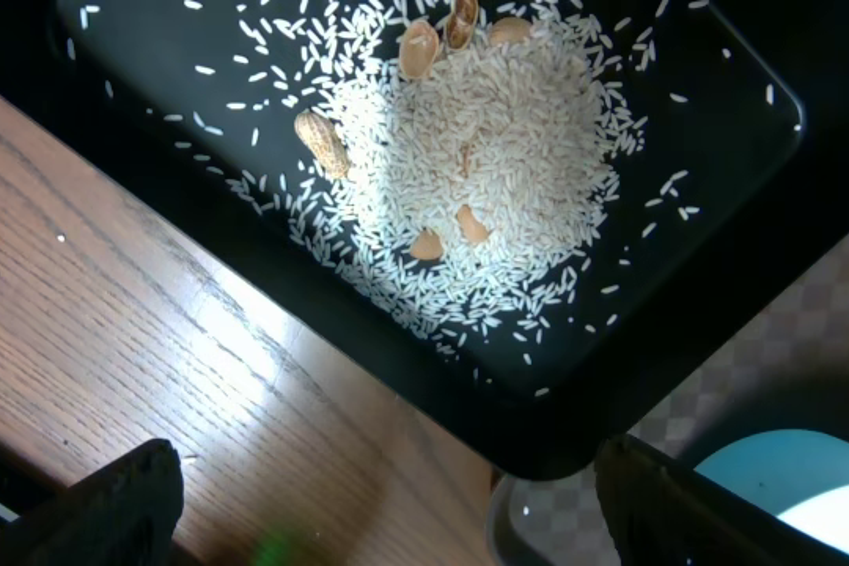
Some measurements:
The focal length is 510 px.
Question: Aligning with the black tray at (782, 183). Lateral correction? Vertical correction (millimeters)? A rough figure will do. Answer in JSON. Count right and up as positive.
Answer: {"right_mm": 154, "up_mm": 21}

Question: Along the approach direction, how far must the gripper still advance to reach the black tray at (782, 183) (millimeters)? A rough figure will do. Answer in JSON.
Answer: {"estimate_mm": 123}

